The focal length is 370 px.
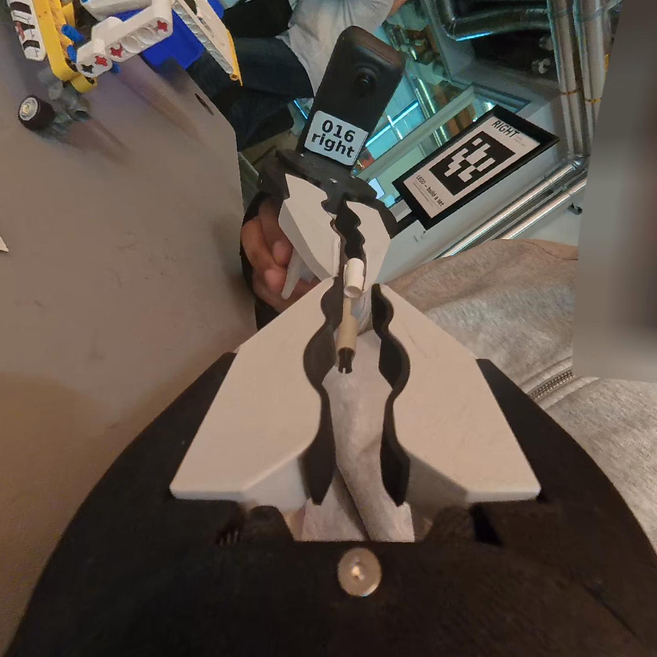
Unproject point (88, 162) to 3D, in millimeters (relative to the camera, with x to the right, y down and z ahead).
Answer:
(-128, -91, 215)

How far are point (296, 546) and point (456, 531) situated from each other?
0.025 m

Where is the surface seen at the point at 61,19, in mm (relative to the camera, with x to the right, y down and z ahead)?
(-120, -143, 180)

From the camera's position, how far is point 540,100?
2.711 meters

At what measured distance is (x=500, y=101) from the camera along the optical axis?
10.323 feet

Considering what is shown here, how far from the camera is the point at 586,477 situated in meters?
0.062

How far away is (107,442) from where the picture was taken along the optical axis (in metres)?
0.126

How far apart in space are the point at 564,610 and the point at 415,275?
0.356 metres

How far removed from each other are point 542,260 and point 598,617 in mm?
341

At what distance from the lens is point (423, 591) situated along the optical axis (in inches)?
1.88

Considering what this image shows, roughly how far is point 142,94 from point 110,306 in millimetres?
297

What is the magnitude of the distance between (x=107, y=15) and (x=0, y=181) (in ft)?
0.304

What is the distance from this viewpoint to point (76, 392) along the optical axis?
128 millimetres

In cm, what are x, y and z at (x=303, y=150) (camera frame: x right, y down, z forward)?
(-1.6, -13.3, 27.4)

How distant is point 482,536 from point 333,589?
0.089ft

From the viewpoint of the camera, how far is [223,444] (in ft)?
0.246

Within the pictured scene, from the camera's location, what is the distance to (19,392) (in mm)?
114

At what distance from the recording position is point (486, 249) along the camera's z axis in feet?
1.178
